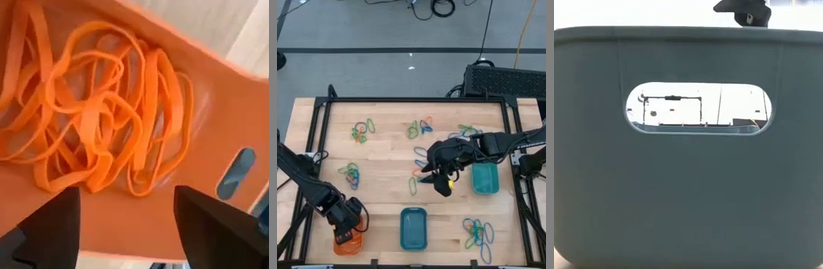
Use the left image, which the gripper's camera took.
From where the picture was taken, the spot at pixel <24, 31> is about 0.129 m away.
From the lens, the spot at pixel <205, 234> is about 0.083 m away.
Between the spot at pixel <148, 201> and the spot at pixel <51, 121>, the one more in the foreground is the spot at pixel <51, 121>.
The spot at pixel <226, 217> and the spot at pixel <6, 13> differ in depth, and the closer of them is the spot at pixel <226, 217>.
The camera is separated from the spot at pixel <259, 148> by 0.172 m.
